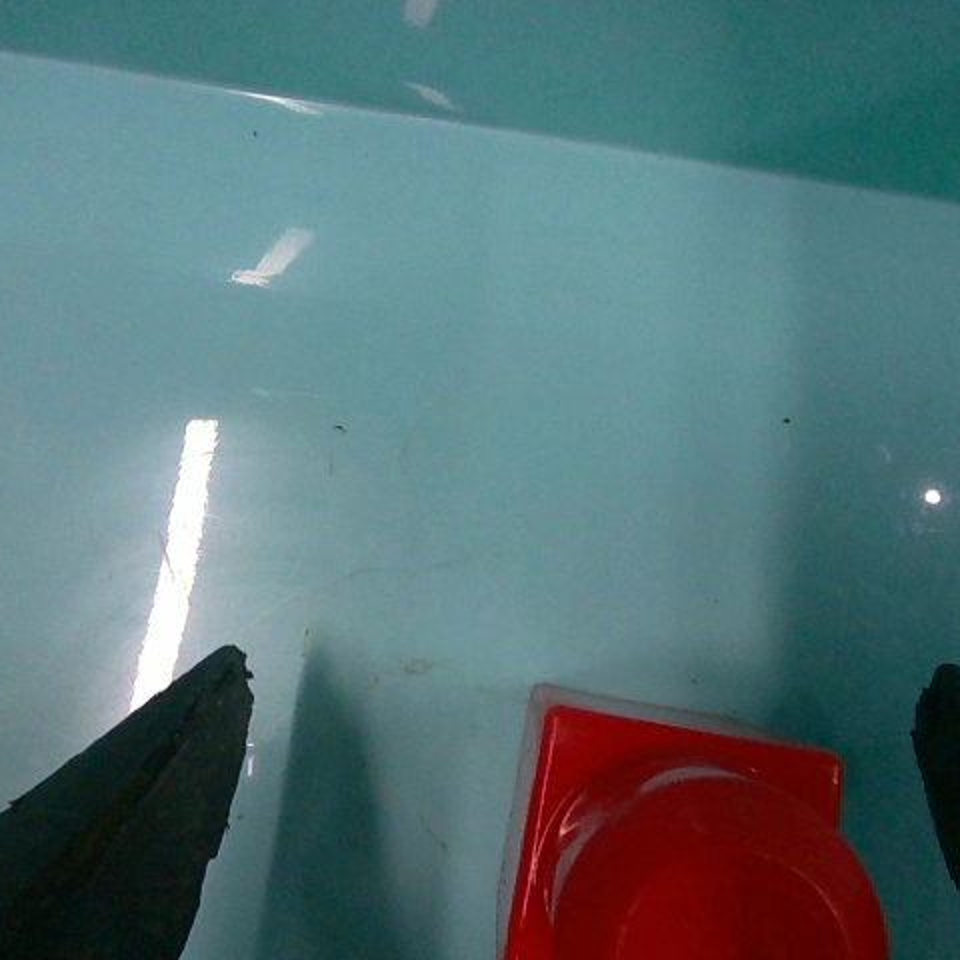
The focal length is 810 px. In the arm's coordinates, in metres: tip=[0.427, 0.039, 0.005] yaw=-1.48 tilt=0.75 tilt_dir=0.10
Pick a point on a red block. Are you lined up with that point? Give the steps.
Red block: pixel (685, 843)
Spot straight below the gripper: (582, 680)
Error right in the picture: about 0.007 m
Error up in the picture: about -0.014 m
Picture right, in the arm's axes = (cos(yaw), sin(yaw)) = (cos(-1.48), sin(-1.48)) = (0.091, -0.996)
Picture up, in the arm's axes = (-sin(yaw), cos(yaw)) = (0.996, 0.091)
Move = error right * picture right + error up * picture up = 0.007 * (0.091, -0.996) + (-0.014) * (0.996, 0.091) = (-0.013, -0.008) m
Goal = tip + move = (0.427, 0.039) + (-0.013, -0.008) = (0.414, 0.031) m
Distance to move = sqrt((-0.013)^2 + (-0.008)^2) = 0.015 m
Lined up (within 0.02 m)? 0.015 < 0.02, so yes
